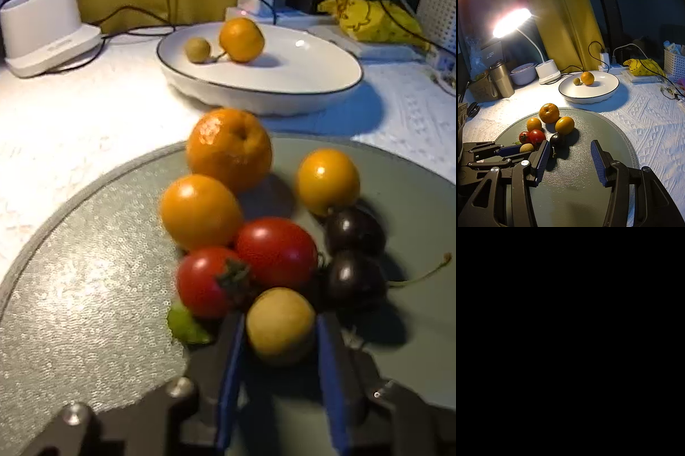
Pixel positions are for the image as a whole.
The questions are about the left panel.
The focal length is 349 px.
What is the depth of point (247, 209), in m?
0.17
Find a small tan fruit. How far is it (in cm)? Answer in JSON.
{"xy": [279, 333], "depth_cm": 11.1}
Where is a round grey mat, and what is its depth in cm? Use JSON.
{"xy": [65, 301], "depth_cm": 12.5}
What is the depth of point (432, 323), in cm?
14.9
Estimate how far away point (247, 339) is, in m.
0.13
